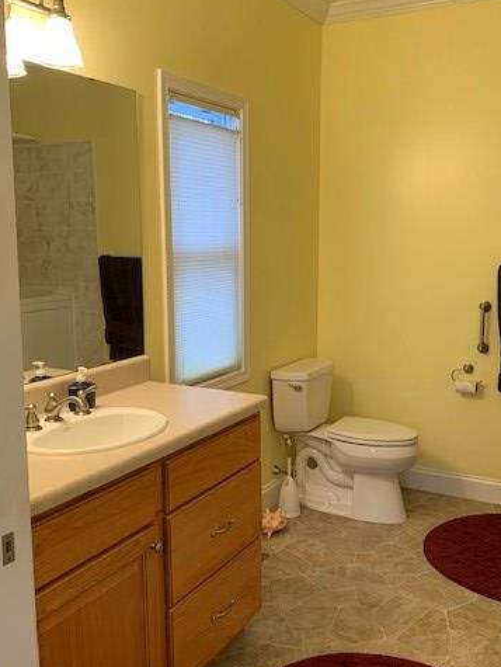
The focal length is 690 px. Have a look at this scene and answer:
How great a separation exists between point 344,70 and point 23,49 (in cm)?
221

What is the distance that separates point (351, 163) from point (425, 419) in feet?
4.83

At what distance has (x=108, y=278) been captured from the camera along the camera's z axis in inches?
95.9

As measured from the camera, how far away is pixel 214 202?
2.98 metres

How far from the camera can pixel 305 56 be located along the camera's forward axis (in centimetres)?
366

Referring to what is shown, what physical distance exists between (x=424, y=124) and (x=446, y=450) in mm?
1748

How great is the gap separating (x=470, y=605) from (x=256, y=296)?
5.38 ft

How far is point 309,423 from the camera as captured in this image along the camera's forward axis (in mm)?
3559

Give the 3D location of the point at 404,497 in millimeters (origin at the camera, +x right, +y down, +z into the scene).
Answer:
(848, 902, 3776)

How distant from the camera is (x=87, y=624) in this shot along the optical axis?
1637 millimetres

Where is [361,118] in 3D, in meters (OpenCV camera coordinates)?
(0.60, -1.17, 3.78)

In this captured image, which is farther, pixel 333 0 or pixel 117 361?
pixel 333 0

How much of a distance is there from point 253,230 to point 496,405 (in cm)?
157

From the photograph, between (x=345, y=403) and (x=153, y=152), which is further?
(x=345, y=403)

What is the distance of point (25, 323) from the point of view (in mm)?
2149

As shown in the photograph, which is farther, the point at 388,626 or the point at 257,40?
the point at 257,40

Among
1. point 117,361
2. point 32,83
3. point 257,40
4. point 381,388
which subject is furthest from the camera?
point 381,388

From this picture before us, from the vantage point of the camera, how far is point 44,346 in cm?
222

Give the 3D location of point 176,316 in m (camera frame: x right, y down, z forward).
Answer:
(-0.30, -0.07, 2.78)

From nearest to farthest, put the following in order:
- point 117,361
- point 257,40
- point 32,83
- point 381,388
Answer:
point 32,83 → point 117,361 → point 257,40 → point 381,388

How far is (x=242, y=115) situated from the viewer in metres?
3.11

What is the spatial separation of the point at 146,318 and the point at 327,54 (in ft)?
6.84

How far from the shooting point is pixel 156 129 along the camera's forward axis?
2572 mm
